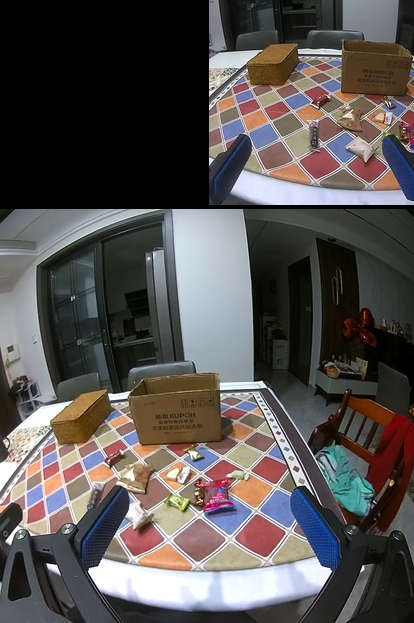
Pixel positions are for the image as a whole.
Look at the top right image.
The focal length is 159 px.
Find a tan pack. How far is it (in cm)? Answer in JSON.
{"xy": [351, 119], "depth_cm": 39.6}
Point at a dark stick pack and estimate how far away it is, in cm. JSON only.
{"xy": [314, 135], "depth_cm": 37.4}
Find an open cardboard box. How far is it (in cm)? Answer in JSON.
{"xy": [375, 70], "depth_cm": 47.7}
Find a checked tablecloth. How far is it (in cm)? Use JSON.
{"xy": [277, 111], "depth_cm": 48.1}
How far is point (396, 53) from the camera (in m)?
0.567
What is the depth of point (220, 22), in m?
1.738
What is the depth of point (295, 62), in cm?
73.7
